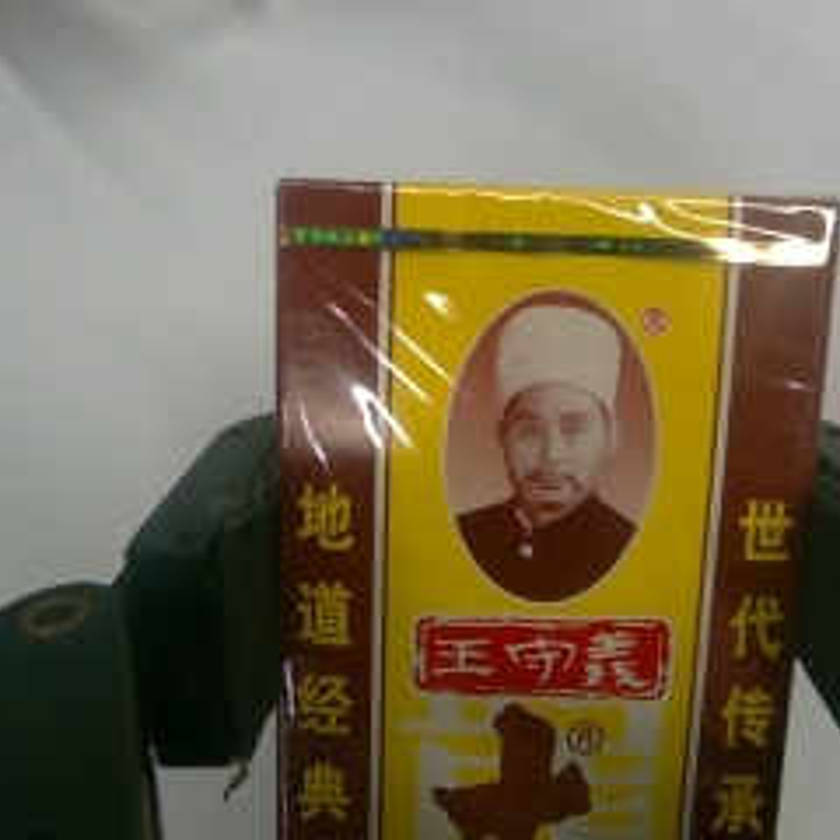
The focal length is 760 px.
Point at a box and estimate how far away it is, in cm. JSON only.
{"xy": [551, 344], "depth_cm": 7.7}
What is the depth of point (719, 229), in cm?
7.5
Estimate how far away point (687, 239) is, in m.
0.075
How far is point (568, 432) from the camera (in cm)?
7.8
